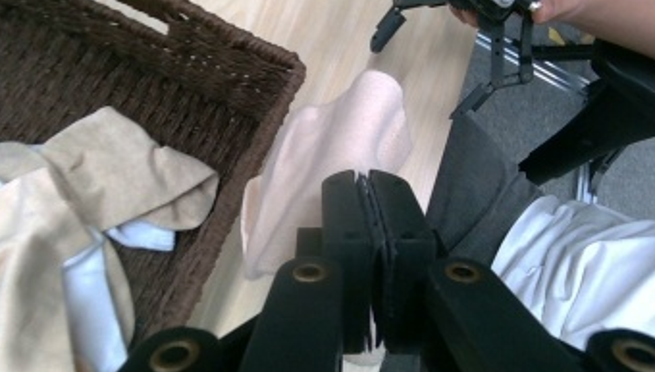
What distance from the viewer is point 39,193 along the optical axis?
262 mm

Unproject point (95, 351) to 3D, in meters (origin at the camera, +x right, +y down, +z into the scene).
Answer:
(-0.152, 0.108, 0.271)

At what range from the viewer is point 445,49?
1.503ft

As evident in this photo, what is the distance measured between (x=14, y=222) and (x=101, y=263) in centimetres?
6.0

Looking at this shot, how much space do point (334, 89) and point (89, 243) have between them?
246 mm

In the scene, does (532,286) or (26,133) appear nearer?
(26,133)

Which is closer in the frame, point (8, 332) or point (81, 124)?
point (8, 332)

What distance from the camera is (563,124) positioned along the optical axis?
1.369 metres

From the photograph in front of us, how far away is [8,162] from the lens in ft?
0.891

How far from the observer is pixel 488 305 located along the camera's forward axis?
0.063 m

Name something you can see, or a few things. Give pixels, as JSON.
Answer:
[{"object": "pale beige cloth", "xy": [328, 151]}]

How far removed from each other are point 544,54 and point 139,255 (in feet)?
4.537

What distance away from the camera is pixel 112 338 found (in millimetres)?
277

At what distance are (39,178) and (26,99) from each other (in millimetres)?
86

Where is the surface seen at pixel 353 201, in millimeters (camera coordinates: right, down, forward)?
(6, 3, 93)

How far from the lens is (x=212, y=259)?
22.6 centimetres

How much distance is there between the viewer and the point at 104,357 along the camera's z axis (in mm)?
271
